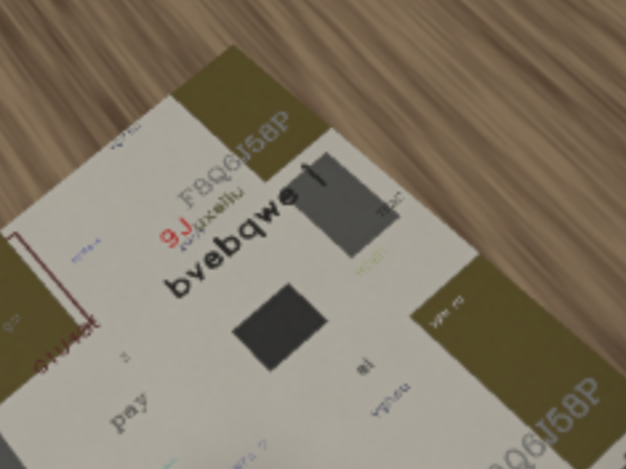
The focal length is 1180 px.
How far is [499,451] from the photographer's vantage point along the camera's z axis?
0.525 feet

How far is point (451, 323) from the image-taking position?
17.1cm

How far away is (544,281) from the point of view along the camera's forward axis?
0.171 m

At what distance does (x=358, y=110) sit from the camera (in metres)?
0.192

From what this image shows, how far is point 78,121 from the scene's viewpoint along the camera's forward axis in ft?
0.664
